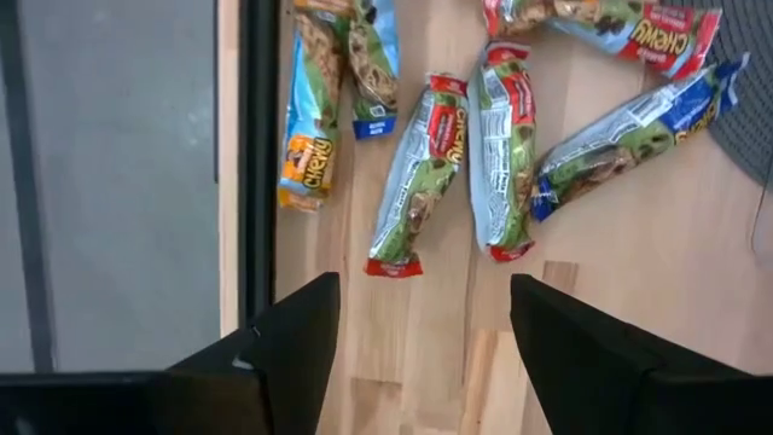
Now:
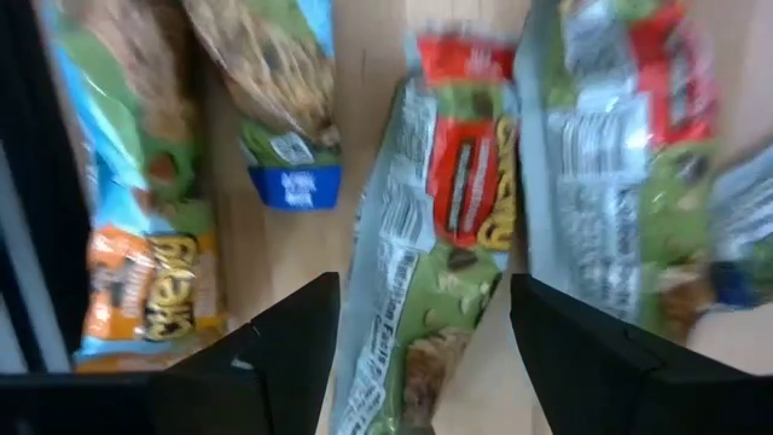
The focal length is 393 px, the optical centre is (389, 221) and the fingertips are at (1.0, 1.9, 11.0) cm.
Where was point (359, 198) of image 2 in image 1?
[398, 140]
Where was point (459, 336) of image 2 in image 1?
[433, 194]
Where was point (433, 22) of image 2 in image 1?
[436, 71]
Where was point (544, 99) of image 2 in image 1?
[479, 106]
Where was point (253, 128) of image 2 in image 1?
[363, 102]
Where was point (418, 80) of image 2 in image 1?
[428, 91]
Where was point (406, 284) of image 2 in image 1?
[415, 171]
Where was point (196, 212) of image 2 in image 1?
[333, 133]
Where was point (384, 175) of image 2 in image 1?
[411, 129]
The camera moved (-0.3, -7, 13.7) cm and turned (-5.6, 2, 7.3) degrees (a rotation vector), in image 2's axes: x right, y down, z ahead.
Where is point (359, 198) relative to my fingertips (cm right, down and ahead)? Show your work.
Match in image 1: (398, 140)
Lens distortion: small
With the camera's turn undone = (398, 140) rotated by (5.6, -2, -7.3) degrees = (371, 99)
Shift in y = 99 − 198 = -99 px
Pixels from centre = 99 − 221 = -122 px
Depth = (focal length × move down − pixels from centre × move ahead) ÷ shift = (393 × (-7) − (-122) × 13.7) ÷ (-99) = (-2751 − (-1671.4)) ÷ (-99) = -1079.6 ÷ (-99) = 10.9 cm
Right of the camera = (x − centre x) × depth ÷ focal length = (359 − 389) × 10.9 ÷ 393 = -0.8 cm
Down from the camera = (y − centre y) × depth ÷ focal length = (198 − 221) × 10.9 ÷ 393 = -0.6 cm
Offset = (right, down, depth) − fingertips = (-0.8, -0.6, 10.9) − (1.0, 1.9, 11.0) = (-1.8, -2.5, -0.1) cm
If I closed now, would that point be between the fingertips? no
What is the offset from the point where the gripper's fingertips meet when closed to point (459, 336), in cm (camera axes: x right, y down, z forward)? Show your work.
Match in image 1: (433, 194)
Lens distortion: small
With the camera's turn undone = (433, 194) rotated by (5.6, -2, -7.3) degrees = (413, 151)
Shift in y = 151 − 336 = -185 px
Pixels from centre = 151 − 221 = -70 px
Depth = (focal length × move down − pixels from centre × move ahead) ÷ shift = (393 × (-7) − (-70) × 13.7) ÷ (-185) = (-2751 − (-959)) ÷ (-185) = -1792 ÷ (-185) = 9.7 cm
Right of the camera = (x − centre x) × depth ÷ focal length = (459 − 389) × 9.7 ÷ 393 = 1.7 cm
Down from the camera = (y − centre y) × depth ÷ focal length = (336 − 221) × 9.7 ÷ 393 = 2.8 cm
Offset = (right, down, depth) − fingertips = (1.7, 2.8, 9.7) − (1.0, 1.9, 11.0) = (0.7, 0.9, -1.3) cm
If I closed now, would that point be between the fingertips? yes
